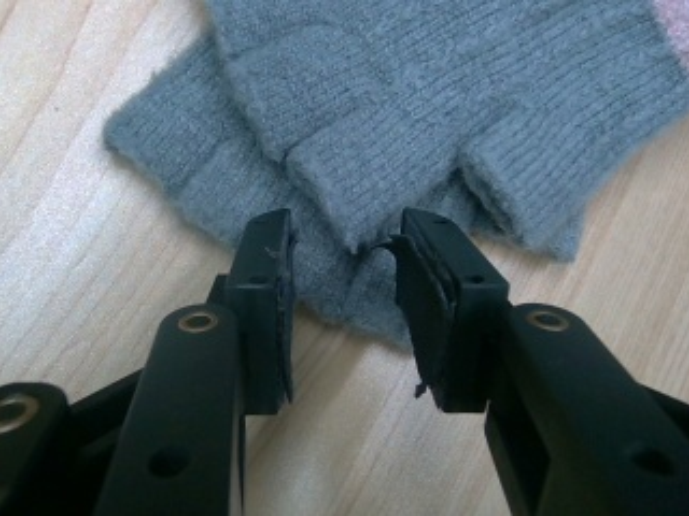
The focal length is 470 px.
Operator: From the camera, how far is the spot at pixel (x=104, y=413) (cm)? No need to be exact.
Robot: 6 cm
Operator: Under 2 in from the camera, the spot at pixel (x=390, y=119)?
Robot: no
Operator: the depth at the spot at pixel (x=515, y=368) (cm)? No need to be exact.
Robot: 7 cm
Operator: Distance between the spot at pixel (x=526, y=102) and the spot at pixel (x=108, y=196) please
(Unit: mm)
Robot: 107 mm
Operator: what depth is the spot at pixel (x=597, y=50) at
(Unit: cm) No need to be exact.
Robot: 13 cm
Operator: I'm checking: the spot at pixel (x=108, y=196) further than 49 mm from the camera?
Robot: yes
